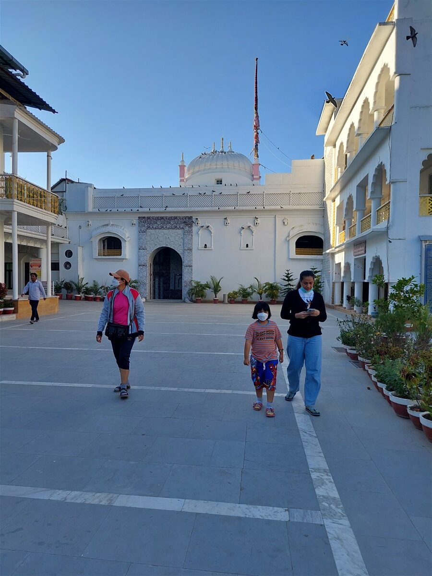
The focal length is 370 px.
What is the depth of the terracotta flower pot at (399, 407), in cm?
418.0
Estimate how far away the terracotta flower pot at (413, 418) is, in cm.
388.9
